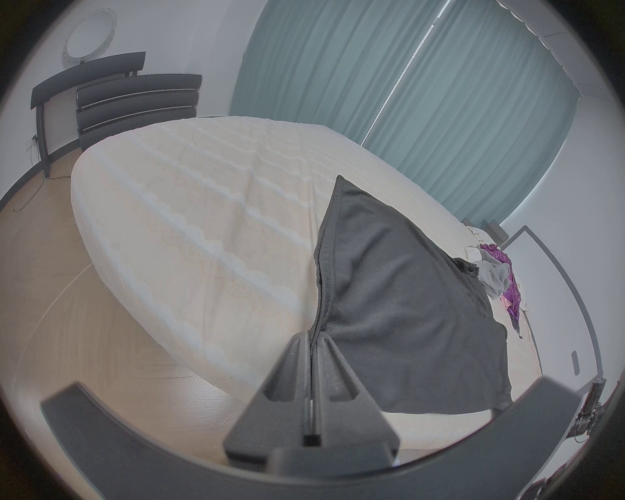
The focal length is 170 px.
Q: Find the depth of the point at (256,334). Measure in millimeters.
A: Its depth is about 125mm.
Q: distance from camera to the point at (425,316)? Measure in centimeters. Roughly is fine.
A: Close to 19cm.
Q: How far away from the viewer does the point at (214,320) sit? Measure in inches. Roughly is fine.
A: The point at (214,320) sits about 5in away.
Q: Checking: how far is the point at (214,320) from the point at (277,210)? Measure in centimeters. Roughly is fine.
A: Around 16cm, point to point.
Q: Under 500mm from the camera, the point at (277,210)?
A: Yes
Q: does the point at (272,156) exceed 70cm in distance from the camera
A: No
